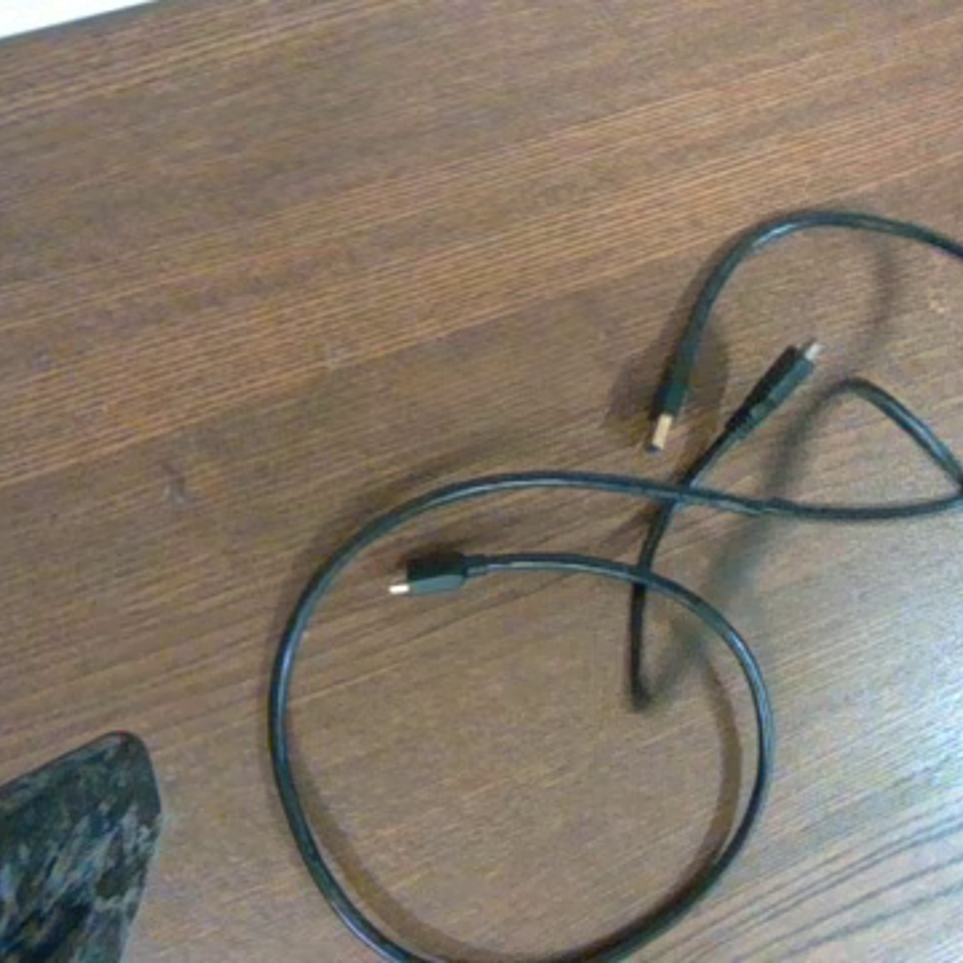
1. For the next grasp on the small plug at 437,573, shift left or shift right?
left
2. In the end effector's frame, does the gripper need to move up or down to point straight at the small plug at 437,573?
down
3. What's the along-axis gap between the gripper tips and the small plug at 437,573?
~0.193 m
